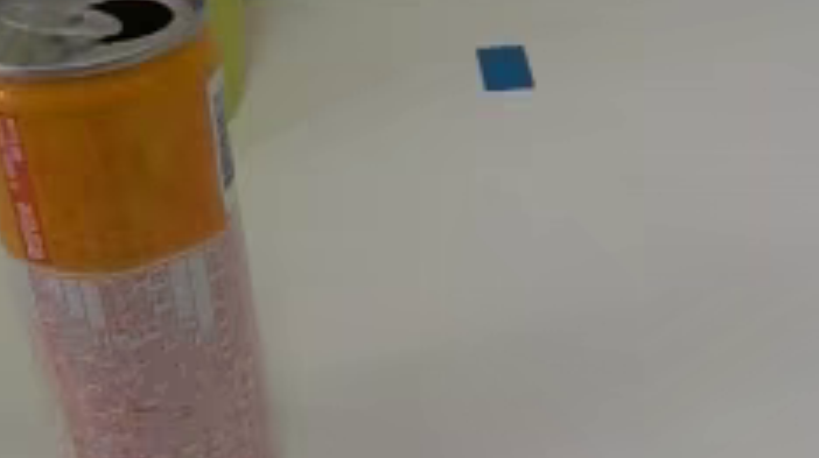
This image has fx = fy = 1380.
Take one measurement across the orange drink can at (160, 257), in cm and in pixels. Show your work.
Physical span ≈ 4.6 cm
Endpoints: (26, 286), (241, 241)
Span in pixels = √((241 − 26)² + (286 − 241)²) = 220 px
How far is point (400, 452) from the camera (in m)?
0.355
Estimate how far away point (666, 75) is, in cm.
52.1
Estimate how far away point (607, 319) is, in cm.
39.6
